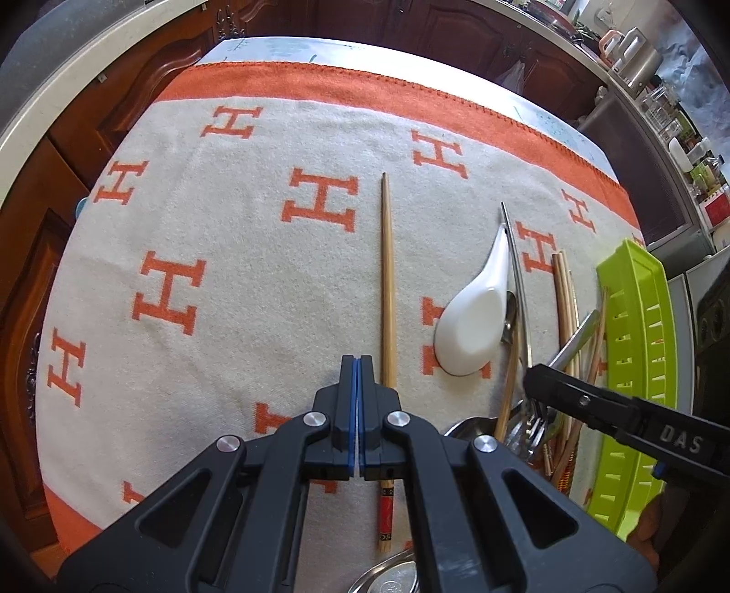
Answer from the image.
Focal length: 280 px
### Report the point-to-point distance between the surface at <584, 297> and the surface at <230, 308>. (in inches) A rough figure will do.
Approximately 11 inches

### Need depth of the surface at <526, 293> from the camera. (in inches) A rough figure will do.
Approximately 7 inches

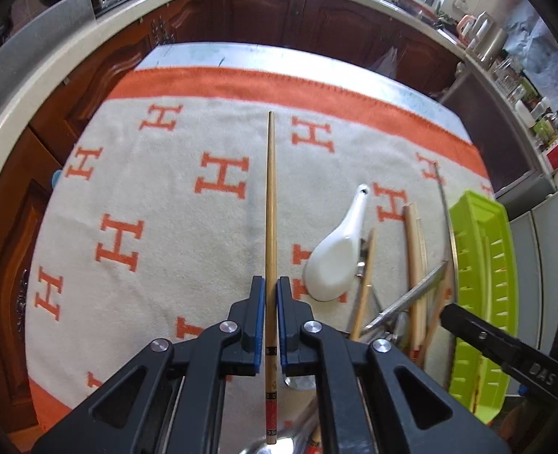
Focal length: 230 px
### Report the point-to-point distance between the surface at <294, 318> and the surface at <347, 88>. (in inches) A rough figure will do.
Approximately 13 inches

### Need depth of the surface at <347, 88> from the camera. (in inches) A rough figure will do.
Approximately 11 inches

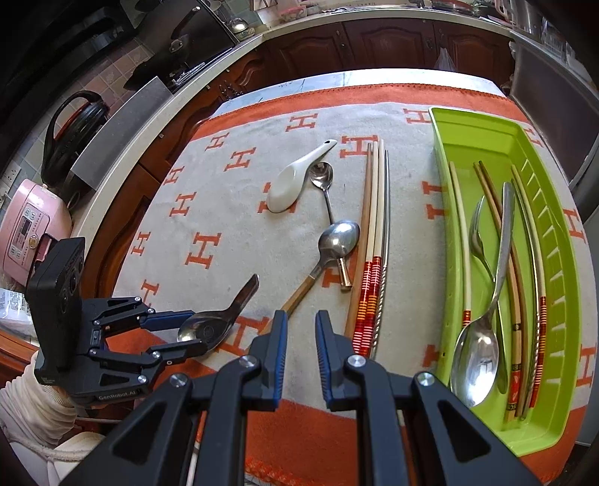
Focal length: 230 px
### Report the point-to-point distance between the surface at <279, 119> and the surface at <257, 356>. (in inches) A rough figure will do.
Approximately 14 inches

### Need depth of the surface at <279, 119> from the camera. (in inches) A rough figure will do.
Approximately 13 inches

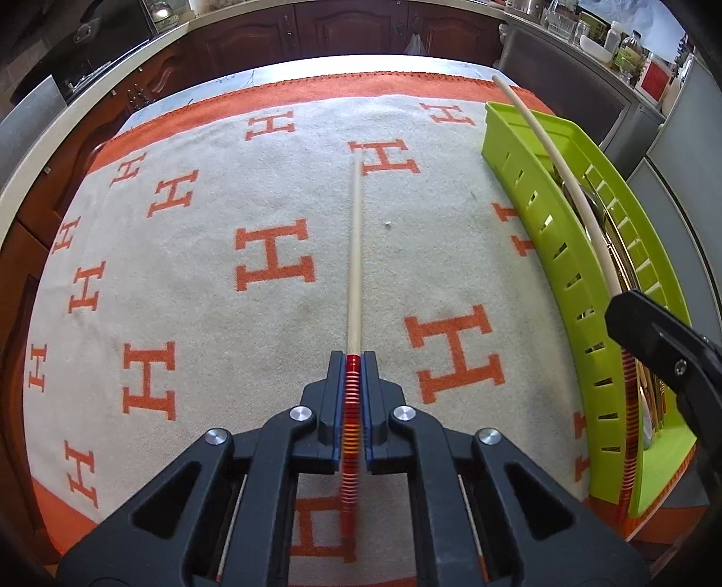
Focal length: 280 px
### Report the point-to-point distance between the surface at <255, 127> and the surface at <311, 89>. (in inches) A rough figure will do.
Approximately 4 inches

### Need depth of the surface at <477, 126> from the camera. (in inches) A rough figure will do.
Approximately 9 inches

